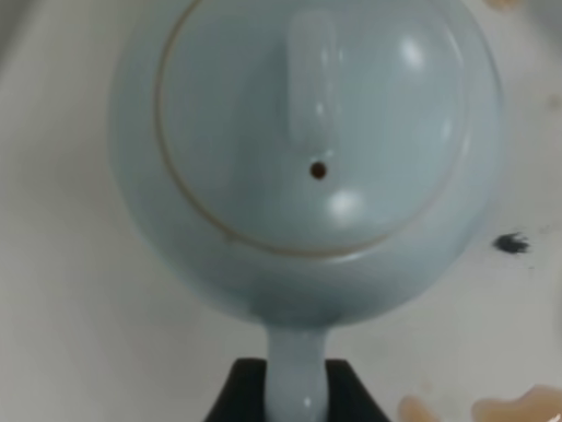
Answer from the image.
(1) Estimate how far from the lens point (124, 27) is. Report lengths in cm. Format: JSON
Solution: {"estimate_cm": 24.5}
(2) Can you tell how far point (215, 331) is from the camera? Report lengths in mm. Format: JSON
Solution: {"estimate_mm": 234}
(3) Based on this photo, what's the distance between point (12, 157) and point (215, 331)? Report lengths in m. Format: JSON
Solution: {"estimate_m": 0.102}
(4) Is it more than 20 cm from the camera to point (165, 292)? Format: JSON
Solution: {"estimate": true}
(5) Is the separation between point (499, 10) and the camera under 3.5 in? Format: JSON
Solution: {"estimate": false}
